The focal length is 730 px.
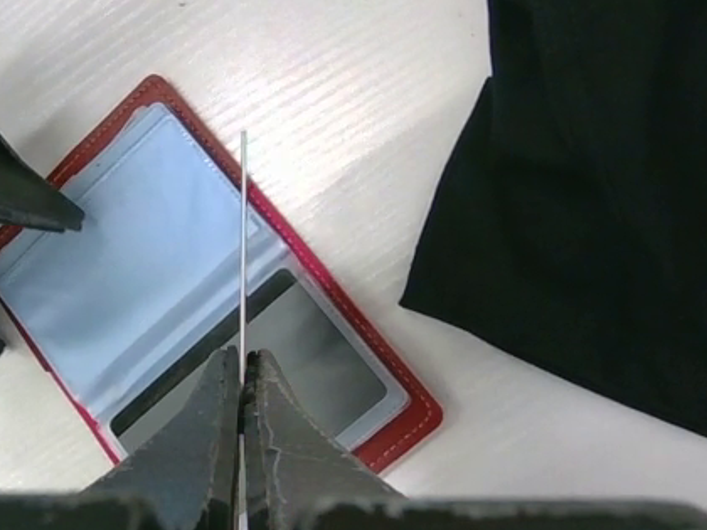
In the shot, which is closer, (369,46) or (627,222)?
(627,222)

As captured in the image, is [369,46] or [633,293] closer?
[633,293]

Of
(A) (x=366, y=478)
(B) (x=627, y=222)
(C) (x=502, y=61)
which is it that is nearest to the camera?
(A) (x=366, y=478)

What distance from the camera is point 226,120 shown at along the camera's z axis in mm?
258

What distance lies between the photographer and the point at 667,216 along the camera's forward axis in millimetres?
207

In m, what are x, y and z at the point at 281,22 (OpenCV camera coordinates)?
(-0.026, -0.086, 0.258)

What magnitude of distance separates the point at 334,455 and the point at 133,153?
0.19 metres

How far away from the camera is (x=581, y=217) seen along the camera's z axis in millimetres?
225

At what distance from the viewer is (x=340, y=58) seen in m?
0.25

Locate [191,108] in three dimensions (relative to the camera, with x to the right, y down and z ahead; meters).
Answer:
(-0.059, -0.057, 0.260)

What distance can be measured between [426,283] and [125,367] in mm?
108

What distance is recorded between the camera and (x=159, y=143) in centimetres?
25.0

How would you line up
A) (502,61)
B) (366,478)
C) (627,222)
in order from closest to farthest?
(366,478) < (627,222) < (502,61)

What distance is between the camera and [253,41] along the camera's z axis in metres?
0.26

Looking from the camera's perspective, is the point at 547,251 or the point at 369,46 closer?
the point at 547,251

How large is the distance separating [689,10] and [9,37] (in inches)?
9.34

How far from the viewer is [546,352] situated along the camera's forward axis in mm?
223

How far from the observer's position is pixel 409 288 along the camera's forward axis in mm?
240

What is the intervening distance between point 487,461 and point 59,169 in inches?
7.24

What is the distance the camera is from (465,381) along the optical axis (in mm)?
238

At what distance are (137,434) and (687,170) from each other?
186 millimetres

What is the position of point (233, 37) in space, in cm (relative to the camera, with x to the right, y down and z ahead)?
(-4.4, -8.2, 26.0)

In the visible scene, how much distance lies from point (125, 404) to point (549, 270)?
0.481ft
